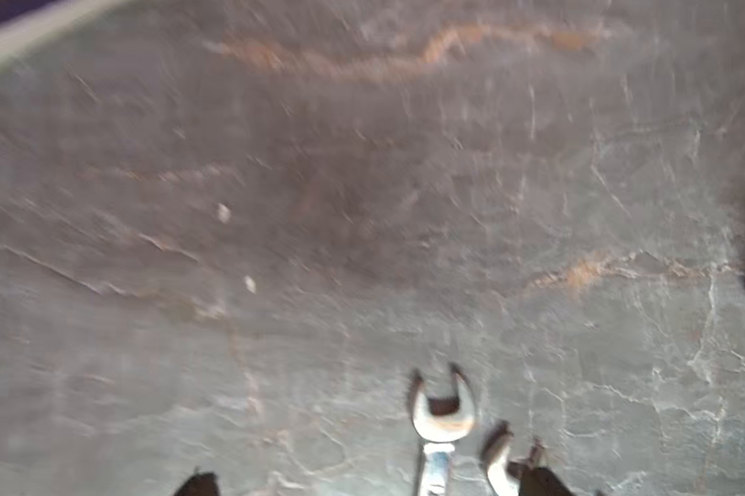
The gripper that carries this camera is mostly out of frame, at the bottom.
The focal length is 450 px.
Horizontally, the steel wrench at (x=443, y=428) is offset from the gripper to the right.
The distance from the camera to the steel wrench at (x=443, y=428) is 18.7 centimetres.
